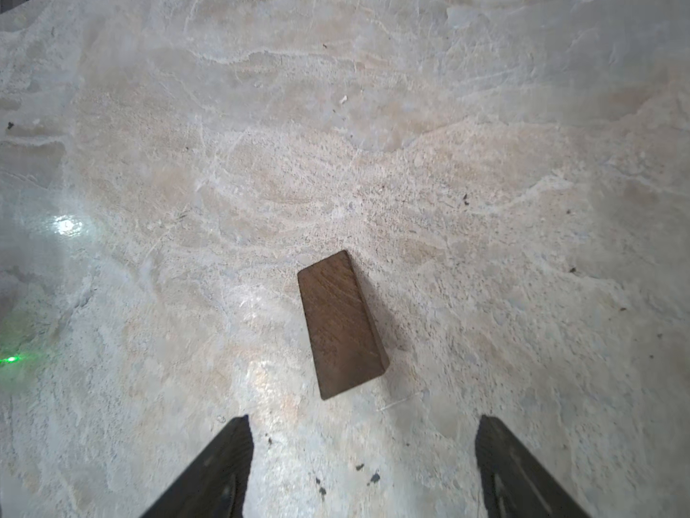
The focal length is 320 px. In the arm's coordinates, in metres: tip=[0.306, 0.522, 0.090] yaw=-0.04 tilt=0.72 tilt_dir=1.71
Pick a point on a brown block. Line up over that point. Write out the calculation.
Brown block: pixel (348, 353)
Going straight down, the gripper lands at: (378, 397)
Gap right in the picture ~ -0.011 m
Gap up in the picture ~ 0.021 m
Picture right, in the arm's axes = (cos(yaw), sin(yaw)) = (cos(-0.04), sin(-0.04)) = (0.999, -0.040)
Picture up, in the arm's axes = (-sin(yaw), cos(yaw)) = (0.040, 0.999)
Move = gap right * picture right + gap up * picture up = -0.011 * (0.999, -0.040) + 0.021 * (0.040, 0.999) = (-0.010, 0.021) m
New position = tip + move = (0.306, 0.522) + (-0.010, 0.021) = (0.296, 0.543) m
Length of the move = sqrt((-0.010)**2 + 0.021**2) = 0.023 m
Lined up before moving (within 0.02 m)? 0.023 >= 0.02, so no
